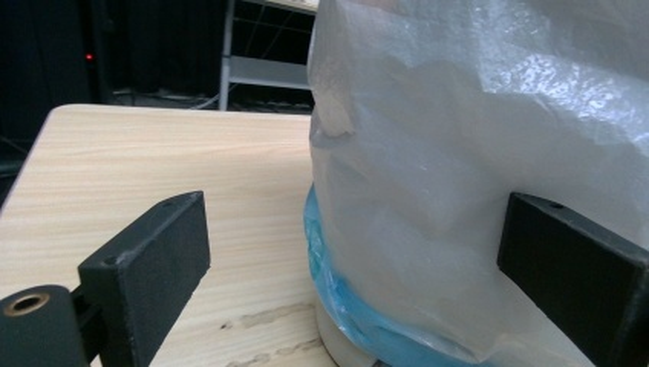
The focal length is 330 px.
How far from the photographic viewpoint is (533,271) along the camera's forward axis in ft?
0.281

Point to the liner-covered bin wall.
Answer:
[459, 153]

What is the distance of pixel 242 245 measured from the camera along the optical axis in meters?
0.241

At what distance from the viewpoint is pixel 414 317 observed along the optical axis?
13.3 centimetres

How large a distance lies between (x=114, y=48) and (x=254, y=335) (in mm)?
1969

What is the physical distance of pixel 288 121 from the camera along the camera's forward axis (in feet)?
1.504

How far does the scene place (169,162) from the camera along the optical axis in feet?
1.015

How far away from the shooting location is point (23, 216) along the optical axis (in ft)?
0.711

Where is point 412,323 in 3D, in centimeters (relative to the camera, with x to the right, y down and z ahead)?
(3.6, 5.7, 13.6)

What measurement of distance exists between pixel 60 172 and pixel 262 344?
21.8 centimetres

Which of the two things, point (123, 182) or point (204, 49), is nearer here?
point (123, 182)

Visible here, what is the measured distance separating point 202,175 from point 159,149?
60 millimetres

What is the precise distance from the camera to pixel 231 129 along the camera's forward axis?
1.303ft

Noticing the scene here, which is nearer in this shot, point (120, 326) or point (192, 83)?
point (120, 326)

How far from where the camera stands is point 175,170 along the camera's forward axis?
0.300m

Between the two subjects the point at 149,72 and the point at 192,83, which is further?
the point at 192,83

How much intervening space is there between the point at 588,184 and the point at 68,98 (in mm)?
1503

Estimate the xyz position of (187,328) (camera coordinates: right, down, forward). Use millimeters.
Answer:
(-74, 78, 179)
